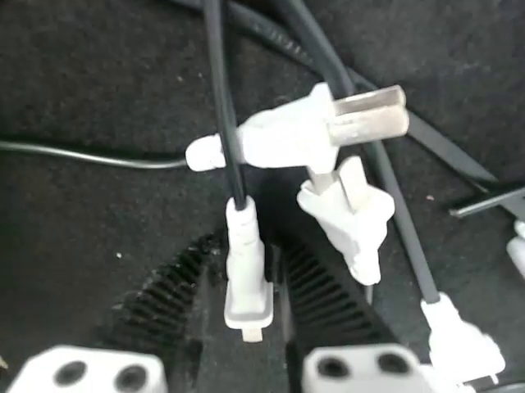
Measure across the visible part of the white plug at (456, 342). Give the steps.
Real size ≈ 2.2 cm
Endpoints: (434, 366), (474, 325)
Apparent size = √((474 - 434)² + (366 - 325)²) = 57 px
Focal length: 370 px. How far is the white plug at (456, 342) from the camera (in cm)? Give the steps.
Depth = focal length · real size / apparent size = 370 · 2.2 / 57 = 14.3 cm
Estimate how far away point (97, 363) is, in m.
0.074
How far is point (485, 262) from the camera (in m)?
0.124
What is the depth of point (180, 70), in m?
0.090
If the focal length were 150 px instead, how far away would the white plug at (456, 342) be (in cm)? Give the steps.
Depth = focal length · real size / apparent size = 150 · 2.2 / 57 = 5.8 cm
